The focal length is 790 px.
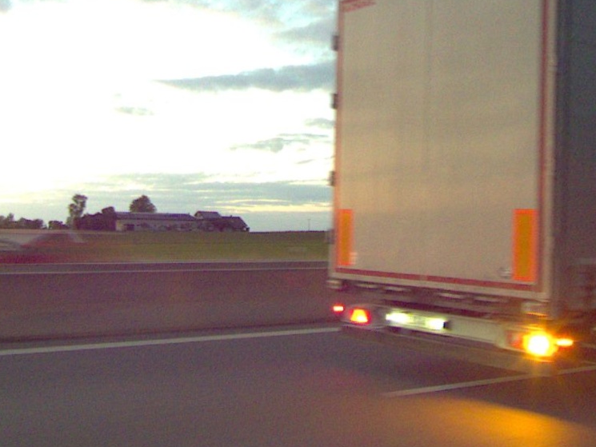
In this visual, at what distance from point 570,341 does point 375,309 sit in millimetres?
1916

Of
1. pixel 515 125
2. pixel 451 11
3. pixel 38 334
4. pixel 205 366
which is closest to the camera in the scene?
pixel 451 11

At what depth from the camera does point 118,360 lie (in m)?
8.35

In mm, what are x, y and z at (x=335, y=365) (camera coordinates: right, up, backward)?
(280, -1112, -6581)

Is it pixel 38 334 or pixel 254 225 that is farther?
pixel 38 334

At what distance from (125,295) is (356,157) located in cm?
524

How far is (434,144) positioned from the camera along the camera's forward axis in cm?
585

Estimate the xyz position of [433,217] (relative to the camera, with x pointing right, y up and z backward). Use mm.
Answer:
(933, 40, -5901)

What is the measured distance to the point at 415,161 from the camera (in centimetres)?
585

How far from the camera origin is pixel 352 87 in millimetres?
6261

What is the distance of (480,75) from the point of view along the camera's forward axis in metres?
6.17

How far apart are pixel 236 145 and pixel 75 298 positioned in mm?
3792

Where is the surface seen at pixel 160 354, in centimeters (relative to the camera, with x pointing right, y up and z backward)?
(-156, -144, -883)

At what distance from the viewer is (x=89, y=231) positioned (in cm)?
1641

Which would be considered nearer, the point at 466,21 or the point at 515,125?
the point at 466,21

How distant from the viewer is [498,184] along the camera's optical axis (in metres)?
6.26

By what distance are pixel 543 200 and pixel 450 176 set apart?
1088mm

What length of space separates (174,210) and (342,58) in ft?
7.45

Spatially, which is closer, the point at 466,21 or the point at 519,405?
the point at 466,21

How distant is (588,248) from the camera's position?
711 cm

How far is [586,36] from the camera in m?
7.00

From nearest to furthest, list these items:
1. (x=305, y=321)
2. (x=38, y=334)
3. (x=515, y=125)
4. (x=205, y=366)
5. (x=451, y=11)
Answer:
(x=451, y=11)
(x=515, y=125)
(x=305, y=321)
(x=205, y=366)
(x=38, y=334)

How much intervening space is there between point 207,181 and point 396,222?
2.27m
